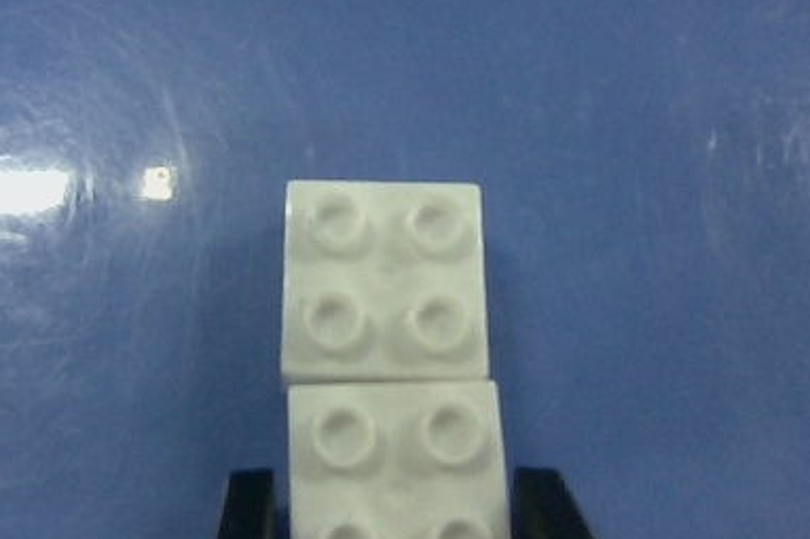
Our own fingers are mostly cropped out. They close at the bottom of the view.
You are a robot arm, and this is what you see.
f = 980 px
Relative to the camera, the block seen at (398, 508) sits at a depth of 14 centimetres.
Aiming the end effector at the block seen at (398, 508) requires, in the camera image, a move up.
